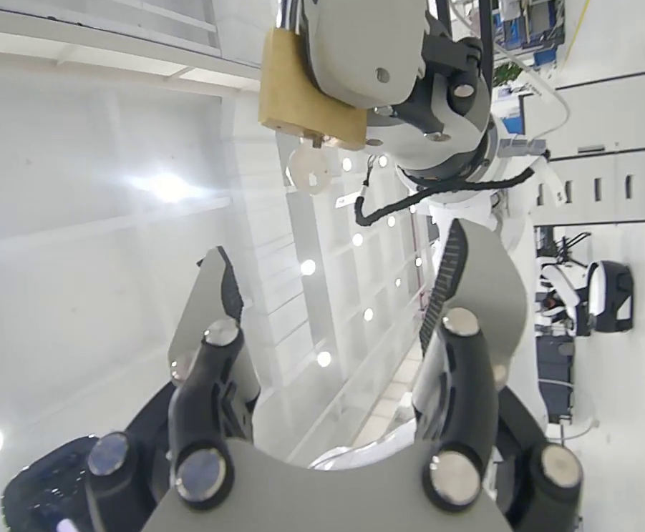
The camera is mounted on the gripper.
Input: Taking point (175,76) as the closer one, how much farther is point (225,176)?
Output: 0.8 metres
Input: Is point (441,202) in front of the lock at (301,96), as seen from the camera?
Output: nope
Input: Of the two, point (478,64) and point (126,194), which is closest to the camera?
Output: point (478,64)
